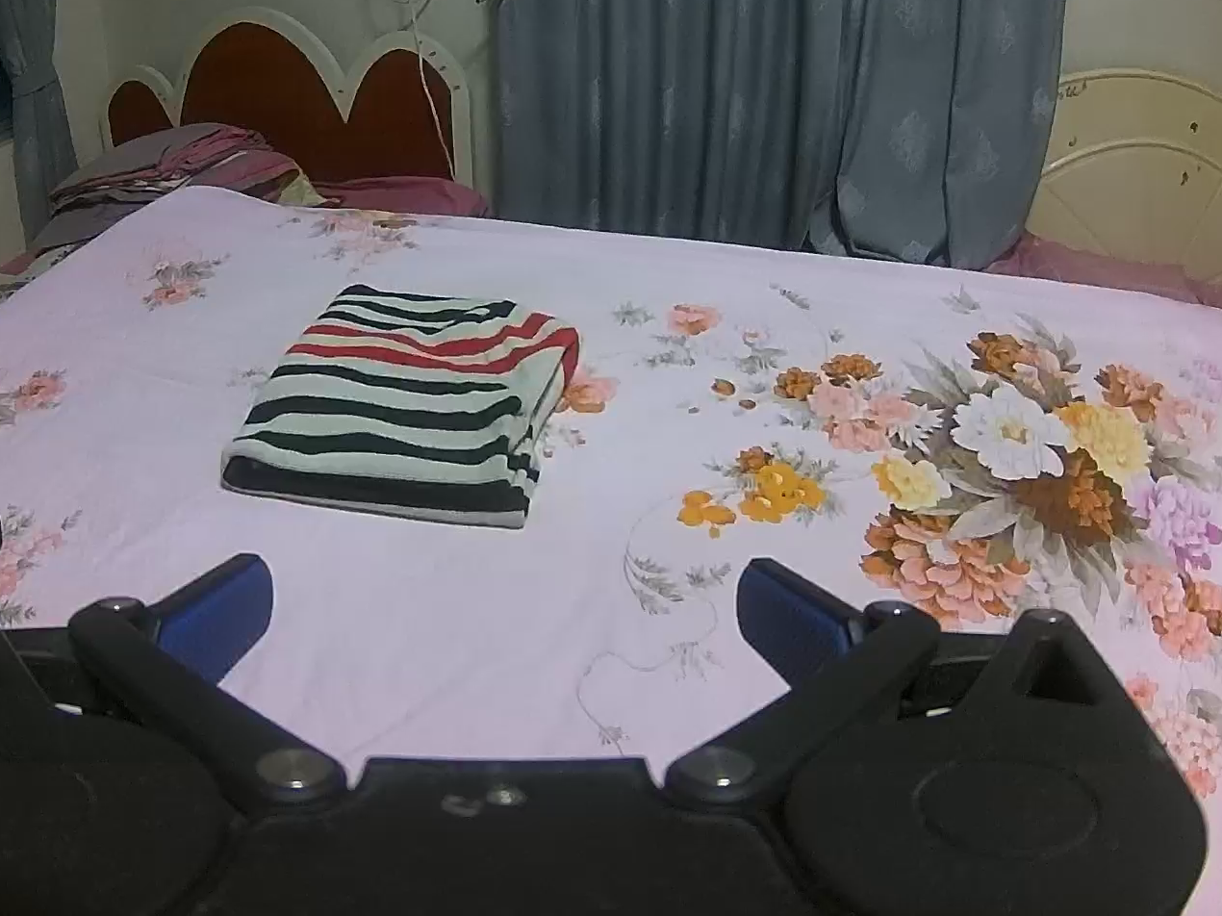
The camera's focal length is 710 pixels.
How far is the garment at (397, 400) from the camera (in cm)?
51.6
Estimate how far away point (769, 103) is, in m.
1.681
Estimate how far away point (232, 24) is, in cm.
193.6
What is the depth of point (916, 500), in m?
0.453
